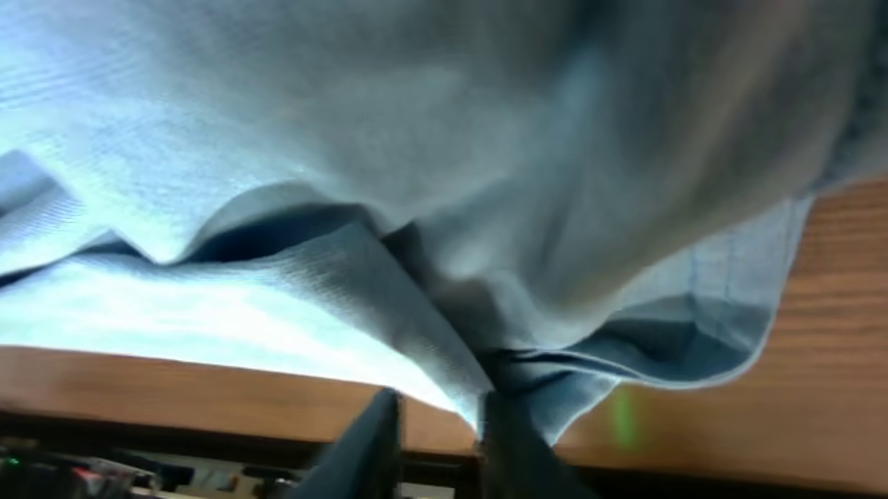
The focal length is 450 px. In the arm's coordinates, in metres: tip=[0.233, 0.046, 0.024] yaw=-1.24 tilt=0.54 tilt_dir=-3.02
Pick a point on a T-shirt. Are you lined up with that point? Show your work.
T-shirt: pixel (415, 165)
Where the gripper would land: (453, 307)
Offset right in the image ≈ -0.008 m
Offset up in the image ≈ 0.041 m
Image right, in the arm's axes = (cos(yaw), sin(yaw)) = (cos(-1.24), sin(-1.24)) = (0.325, -0.946)
Image up, in the arm's axes = (-sin(yaw), cos(yaw)) = (0.946, 0.325)
Move = offset right * image right + offset up * image up = -0.008 * (0.325, -0.946) + 0.041 * (0.946, 0.325) = (0.036, 0.021) m
New position = tip + move = (0.233, 0.046) + (0.036, 0.021) = (0.269, 0.067) m
Length of the move = sqrt(0.036^2 + 0.021^2) = 0.042 m
Lined up (within 0.02 m)? 0.042 >= 0.02, so no
